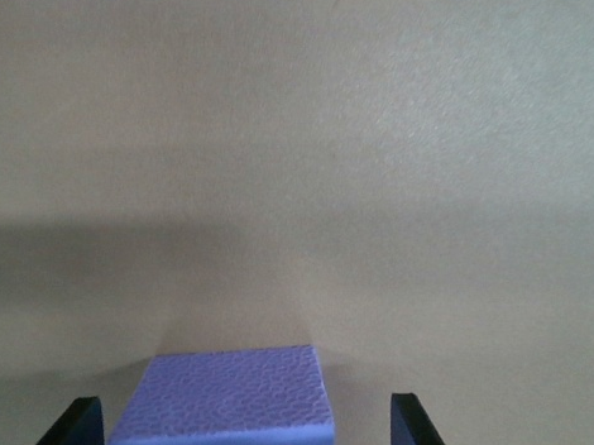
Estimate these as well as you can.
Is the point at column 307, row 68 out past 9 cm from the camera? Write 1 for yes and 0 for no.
1

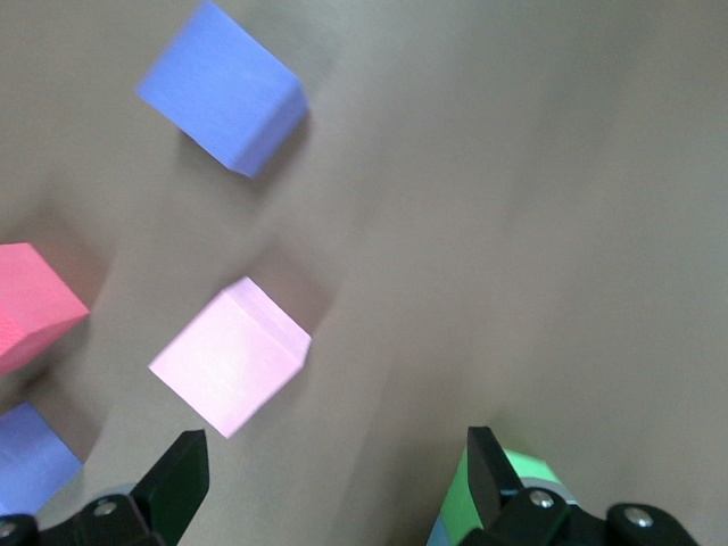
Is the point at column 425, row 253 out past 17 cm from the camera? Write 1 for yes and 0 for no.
1

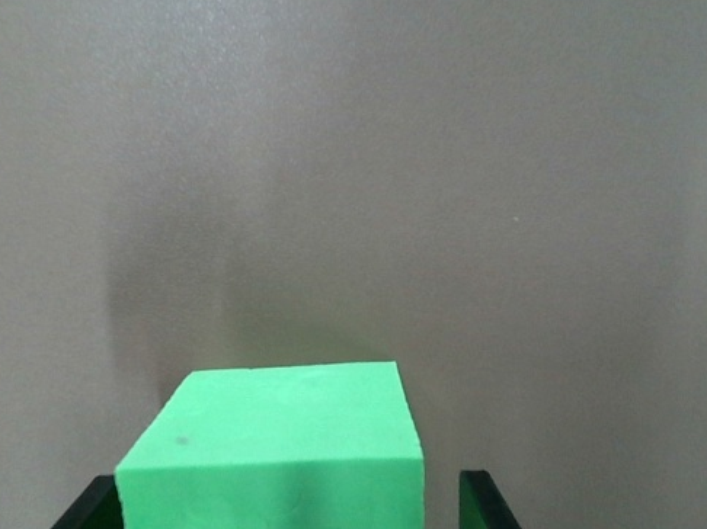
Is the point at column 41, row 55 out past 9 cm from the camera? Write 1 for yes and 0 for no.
1

